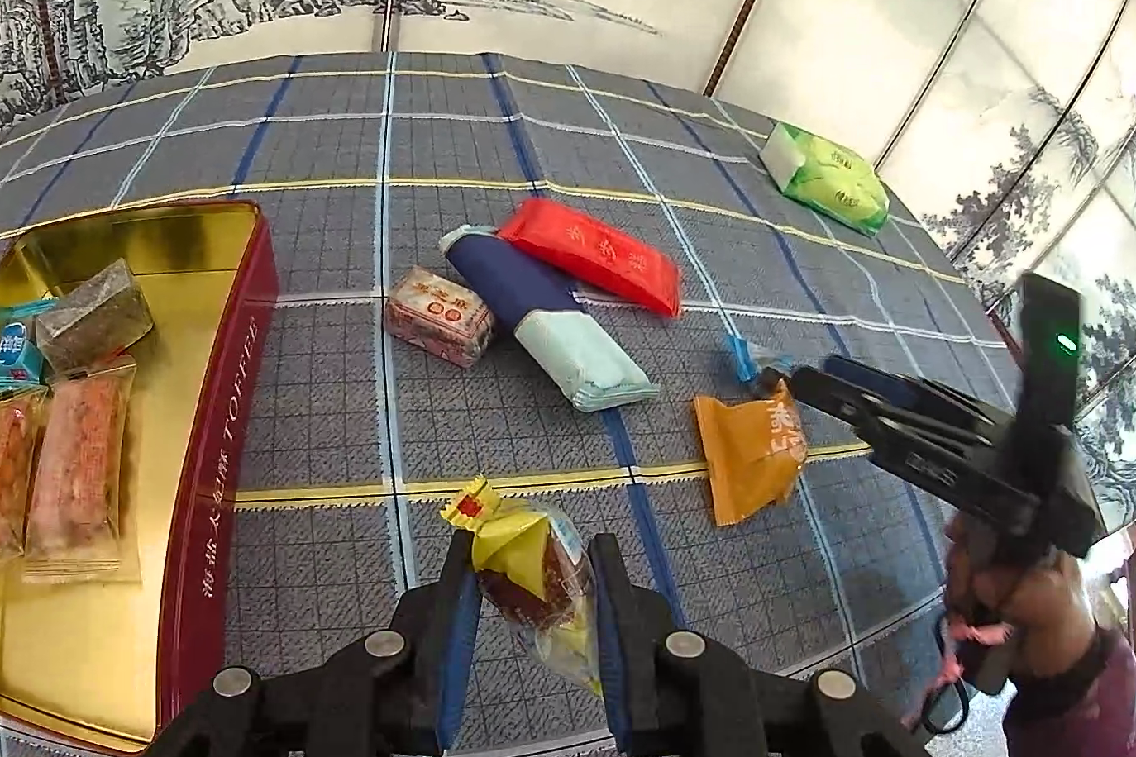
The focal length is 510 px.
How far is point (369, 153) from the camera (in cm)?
31.7
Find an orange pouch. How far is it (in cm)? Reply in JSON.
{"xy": [749, 454], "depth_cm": 22.1}
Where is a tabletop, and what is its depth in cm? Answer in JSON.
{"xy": [342, 436], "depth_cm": 20.5}
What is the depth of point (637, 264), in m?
0.285
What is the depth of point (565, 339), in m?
0.219
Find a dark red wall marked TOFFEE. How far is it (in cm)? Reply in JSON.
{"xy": [210, 453], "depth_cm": 15.2}
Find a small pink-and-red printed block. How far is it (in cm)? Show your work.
Location: (439, 316)
Edges: (423, 349), (456, 283)
Apparent size = √((456 − 423)² + (349 − 283)²) = 74 px
Real size ≈ 3.5 cm
Distance from the camera = focal length × real size / apparent size = 510 × 3.5 / 74 = 24.1 cm
